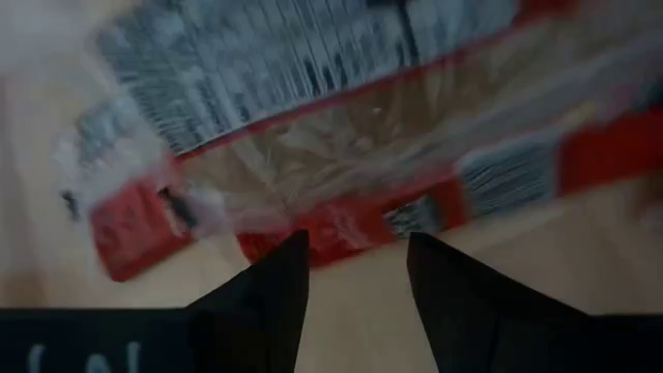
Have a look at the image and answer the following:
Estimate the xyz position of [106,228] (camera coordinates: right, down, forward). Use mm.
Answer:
(-106, 18, 154)

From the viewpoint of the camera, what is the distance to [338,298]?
0.412 feet

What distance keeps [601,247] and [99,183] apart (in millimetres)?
203

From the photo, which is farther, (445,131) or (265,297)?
(445,131)

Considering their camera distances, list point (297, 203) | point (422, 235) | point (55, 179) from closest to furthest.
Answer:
1. point (422, 235)
2. point (297, 203)
3. point (55, 179)

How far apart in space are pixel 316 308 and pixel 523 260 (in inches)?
2.95

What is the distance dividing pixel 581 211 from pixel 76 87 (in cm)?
25.0

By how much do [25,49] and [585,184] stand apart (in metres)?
0.305

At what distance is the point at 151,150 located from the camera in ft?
0.484

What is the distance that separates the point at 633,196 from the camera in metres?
0.106

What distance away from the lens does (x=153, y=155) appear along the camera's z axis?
147 millimetres

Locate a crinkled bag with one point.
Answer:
(342, 135)

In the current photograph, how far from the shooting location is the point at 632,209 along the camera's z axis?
0.345ft

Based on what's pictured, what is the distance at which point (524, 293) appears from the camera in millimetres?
65

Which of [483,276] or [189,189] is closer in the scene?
[483,276]

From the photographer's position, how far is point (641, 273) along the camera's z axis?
10.2cm

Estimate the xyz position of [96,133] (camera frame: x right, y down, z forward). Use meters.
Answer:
(-0.114, -0.027, 0.159)

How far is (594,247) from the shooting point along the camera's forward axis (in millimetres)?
106
